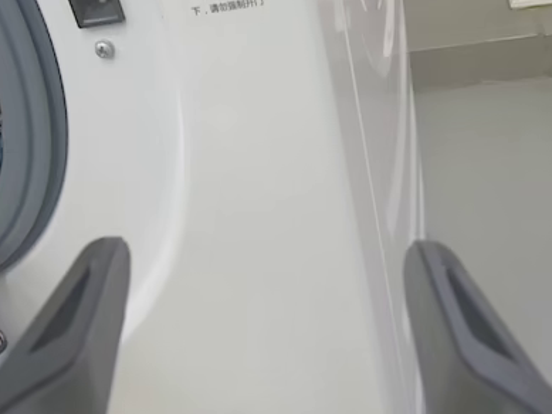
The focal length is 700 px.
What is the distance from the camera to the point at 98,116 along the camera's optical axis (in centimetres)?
32.7

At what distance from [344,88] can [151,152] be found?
9.8 cm

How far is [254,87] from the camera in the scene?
28.3 cm

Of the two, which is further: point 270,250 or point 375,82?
point 375,82

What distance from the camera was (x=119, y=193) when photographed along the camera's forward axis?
0.352 meters

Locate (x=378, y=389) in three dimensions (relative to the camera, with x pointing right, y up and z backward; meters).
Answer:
(0.056, -0.100, -0.383)

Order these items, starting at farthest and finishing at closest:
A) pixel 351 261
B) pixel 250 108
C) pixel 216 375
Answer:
pixel 216 375
pixel 351 261
pixel 250 108

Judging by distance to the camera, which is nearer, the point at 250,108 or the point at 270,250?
the point at 250,108

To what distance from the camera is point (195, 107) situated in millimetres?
293

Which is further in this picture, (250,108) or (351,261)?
(351,261)

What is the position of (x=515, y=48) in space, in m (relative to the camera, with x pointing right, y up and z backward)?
(0.363, 0.240, -1.064)

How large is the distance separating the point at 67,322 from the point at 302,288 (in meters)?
0.259

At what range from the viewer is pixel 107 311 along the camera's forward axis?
0.310 feet

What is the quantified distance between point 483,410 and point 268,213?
0.803 feet

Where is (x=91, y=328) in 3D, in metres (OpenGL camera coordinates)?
(-0.024, -0.016, -0.088)

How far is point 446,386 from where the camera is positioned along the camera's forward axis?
8.6 cm

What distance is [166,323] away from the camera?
376mm

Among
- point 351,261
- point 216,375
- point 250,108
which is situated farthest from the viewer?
point 216,375

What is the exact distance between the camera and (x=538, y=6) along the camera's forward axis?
1.121 metres

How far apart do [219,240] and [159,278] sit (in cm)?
4.5

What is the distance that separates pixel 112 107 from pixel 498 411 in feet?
0.905

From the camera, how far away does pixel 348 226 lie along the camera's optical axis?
32.0 cm

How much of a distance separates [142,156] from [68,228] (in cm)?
7.5
